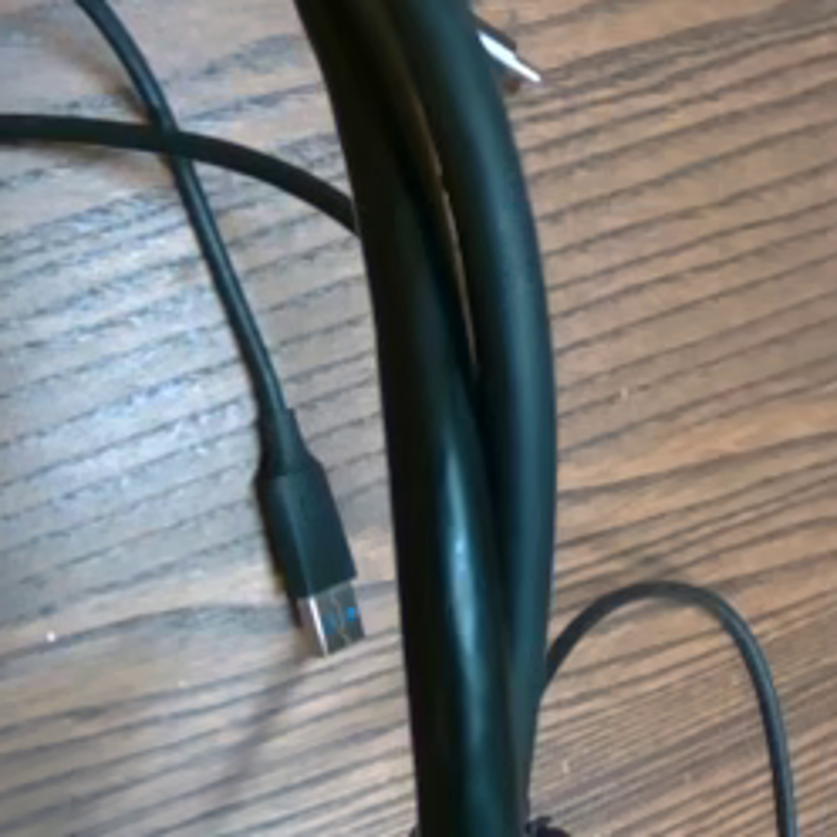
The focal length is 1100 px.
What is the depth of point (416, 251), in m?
0.072
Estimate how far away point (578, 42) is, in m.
0.253
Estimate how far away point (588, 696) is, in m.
0.256
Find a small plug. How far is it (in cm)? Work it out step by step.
Location: (305, 531)
Edges: (270, 415), (340, 651)
Span in the image = √((340 - 270)² + (651 - 415)²) = 246 px
True span ≈ 5.1 cm
Distance = focal length × true span / span in the image = 1100 × 5.1 / 246 = 22.8 cm
